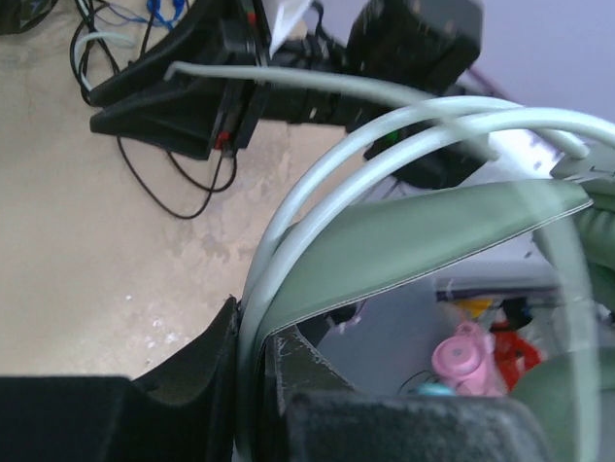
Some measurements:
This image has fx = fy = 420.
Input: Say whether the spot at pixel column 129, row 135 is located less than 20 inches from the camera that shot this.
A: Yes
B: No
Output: A
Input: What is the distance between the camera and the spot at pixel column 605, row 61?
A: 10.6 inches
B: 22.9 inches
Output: B
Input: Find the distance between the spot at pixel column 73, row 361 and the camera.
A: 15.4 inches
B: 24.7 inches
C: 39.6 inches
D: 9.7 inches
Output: A
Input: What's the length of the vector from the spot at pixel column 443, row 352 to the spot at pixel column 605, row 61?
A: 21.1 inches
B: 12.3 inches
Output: A
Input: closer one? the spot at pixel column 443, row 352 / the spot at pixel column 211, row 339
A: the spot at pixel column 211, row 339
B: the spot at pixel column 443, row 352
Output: A
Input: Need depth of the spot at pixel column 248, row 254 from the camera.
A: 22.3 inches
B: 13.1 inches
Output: A
